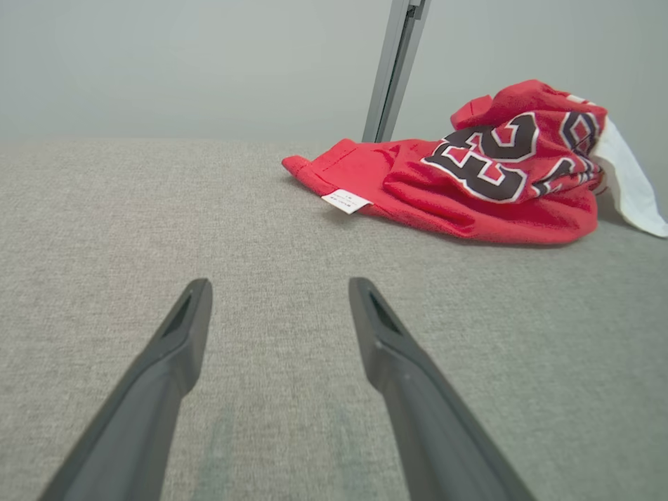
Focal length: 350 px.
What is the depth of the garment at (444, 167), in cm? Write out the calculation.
Physical span ≈ 26.2 cm
Opposite edges: (297, 177), (632, 156)
Span in pixels = √((632 - 297)² + (177 - 156)²) = 336 px
Distance from the camera = focal length · physical span / span in pixels = 350 · 26.2 / 336 = 27.3 cm
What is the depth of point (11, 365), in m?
0.152
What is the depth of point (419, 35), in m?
0.591
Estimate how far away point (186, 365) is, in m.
0.077
